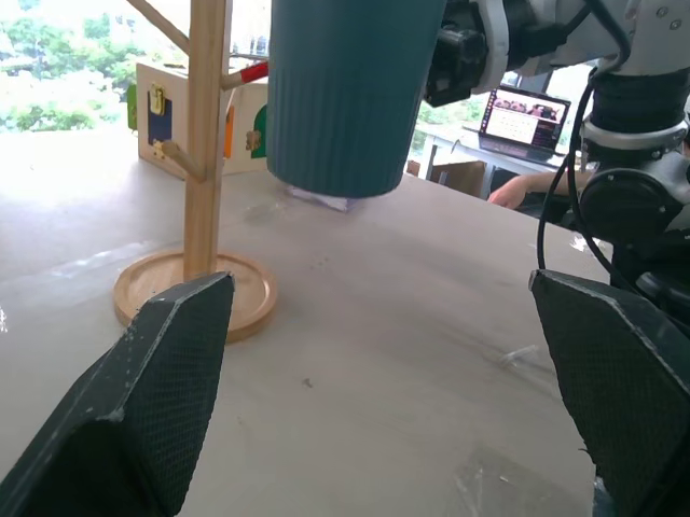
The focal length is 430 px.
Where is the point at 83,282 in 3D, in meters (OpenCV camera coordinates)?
(-0.210, 0.016, 0.335)

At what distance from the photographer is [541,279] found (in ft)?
0.320

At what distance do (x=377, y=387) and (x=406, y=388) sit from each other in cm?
2.2

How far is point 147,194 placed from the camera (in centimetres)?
50.6

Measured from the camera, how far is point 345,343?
0.336 m

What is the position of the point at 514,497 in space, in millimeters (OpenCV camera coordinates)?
(95, 134, 243)

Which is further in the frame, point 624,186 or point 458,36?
point 624,186

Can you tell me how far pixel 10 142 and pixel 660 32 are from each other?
2.330 ft

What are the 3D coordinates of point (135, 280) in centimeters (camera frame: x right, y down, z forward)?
(-17.0, 1.4, 33.9)

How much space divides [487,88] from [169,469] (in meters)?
0.282

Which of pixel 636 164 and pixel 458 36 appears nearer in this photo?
pixel 458 36

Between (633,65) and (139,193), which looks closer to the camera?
(633,65)

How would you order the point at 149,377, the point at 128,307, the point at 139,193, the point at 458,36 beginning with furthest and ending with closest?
the point at 139,193, the point at 128,307, the point at 458,36, the point at 149,377

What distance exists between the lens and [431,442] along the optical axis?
266 mm

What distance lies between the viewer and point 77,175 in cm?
51.3

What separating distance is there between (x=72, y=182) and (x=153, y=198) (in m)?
0.096

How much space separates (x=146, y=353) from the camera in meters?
0.062

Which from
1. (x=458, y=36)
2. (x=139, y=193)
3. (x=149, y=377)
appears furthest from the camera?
(x=139, y=193)

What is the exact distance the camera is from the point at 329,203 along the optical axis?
1.954 ft

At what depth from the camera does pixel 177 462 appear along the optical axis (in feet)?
0.224

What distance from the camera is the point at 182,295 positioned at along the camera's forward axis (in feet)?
0.247

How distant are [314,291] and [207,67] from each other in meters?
0.209

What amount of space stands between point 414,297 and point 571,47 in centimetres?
23.9
